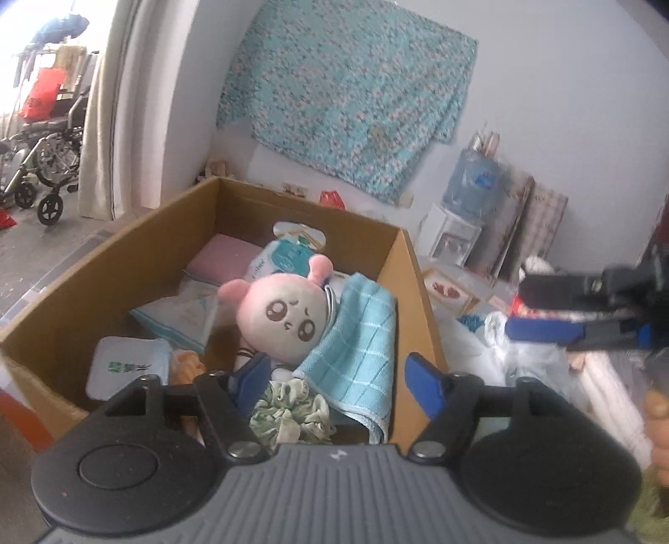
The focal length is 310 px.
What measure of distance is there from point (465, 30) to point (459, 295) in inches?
74.48

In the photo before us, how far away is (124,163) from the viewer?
1.314 metres

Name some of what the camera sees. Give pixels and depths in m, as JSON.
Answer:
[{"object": "green scrunchie", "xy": [293, 412], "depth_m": 0.235}, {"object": "blue checked towel", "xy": [356, 339], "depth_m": 0.299}, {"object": "pink plush doll", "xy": [282, 312], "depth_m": 0.270}, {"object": "blue-and-white packet", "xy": [278, 260], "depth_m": 0.380}, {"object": "soft tissue pack", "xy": [180, 316], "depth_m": 0.262}, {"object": "white lidded tub", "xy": [128, 368], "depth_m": 0.185}]

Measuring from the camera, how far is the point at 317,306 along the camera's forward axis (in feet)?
0.934

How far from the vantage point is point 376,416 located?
22.9cm

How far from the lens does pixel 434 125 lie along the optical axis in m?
1.673

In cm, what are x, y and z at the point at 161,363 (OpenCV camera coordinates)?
(-12.6, 5.2, 20.0)

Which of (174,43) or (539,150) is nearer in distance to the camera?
(174,43)

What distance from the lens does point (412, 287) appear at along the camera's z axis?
31.3 cm

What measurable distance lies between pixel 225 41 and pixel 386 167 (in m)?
1.285

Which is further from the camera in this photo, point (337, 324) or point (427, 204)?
point (427, 204)

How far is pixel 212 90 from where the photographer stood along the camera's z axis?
1566mm

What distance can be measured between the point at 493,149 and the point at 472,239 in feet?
1.820

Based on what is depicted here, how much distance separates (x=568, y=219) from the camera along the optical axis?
5.976 ft

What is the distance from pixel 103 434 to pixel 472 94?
2131mm

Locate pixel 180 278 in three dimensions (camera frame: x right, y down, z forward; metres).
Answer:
(-0.186, -0.015, 0.347)

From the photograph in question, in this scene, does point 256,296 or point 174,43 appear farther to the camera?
point 174,43

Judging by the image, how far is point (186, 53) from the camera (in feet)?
3.823
